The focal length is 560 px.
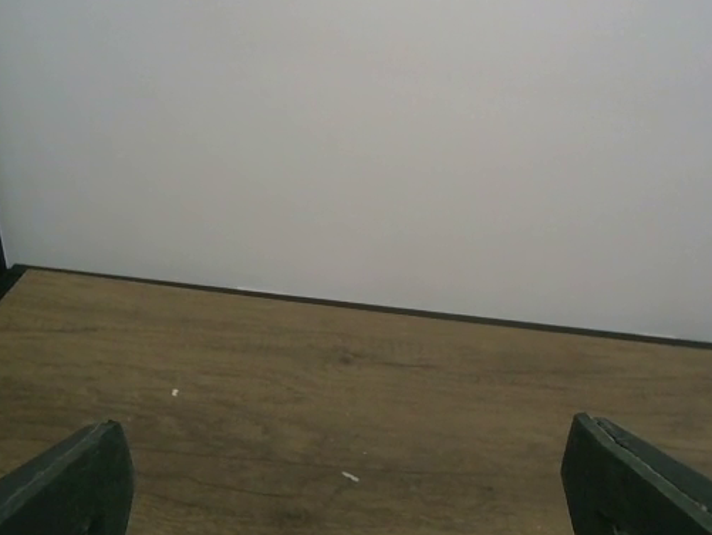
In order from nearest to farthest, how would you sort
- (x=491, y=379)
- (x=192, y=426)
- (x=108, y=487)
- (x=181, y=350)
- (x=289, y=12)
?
(x=108, y=487)
(x=192, y=426)
(x=289, y=12)
(x=181, y=350)
(x=491, y=379)

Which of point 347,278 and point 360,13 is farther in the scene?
point 347,278

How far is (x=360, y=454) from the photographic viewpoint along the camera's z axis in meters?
0.502

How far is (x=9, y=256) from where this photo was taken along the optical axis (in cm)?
67.1

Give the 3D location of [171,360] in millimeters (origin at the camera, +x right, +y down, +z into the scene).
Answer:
(-187, 94, 561)

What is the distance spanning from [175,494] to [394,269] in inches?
14.27

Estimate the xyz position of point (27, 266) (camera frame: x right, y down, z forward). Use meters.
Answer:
(-0.403, -0.001, 0.670)

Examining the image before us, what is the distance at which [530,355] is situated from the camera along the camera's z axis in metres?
0.660

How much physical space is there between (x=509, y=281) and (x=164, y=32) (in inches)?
19.19

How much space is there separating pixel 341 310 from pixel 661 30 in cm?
45.1

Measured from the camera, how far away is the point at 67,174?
2.027ft

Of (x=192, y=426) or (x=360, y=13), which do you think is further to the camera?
(x=360, y=13)

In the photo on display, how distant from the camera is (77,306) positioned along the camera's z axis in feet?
1.983

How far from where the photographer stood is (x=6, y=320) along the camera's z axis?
0.567 metres

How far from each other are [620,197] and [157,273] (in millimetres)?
564

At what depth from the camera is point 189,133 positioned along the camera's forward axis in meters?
0.596

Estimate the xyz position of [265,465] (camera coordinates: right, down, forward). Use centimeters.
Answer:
(-7.8, 16.8, 47.6)

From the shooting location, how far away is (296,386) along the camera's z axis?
1.833 ft

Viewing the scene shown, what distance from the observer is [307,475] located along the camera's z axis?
1.558ft

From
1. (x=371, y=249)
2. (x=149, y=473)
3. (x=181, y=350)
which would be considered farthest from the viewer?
(x=371, y=249)

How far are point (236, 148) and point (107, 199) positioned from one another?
168 millimetres

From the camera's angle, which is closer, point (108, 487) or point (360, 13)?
point (108, 487)

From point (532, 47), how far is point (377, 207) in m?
0.234
